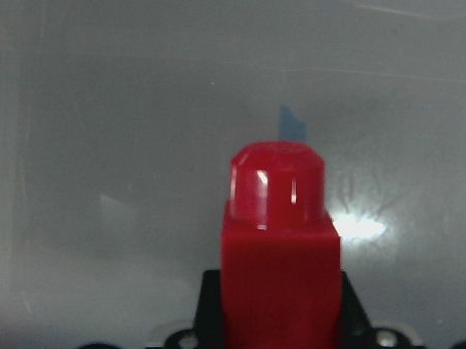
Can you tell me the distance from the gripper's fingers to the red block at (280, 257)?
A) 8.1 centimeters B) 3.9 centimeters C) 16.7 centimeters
B

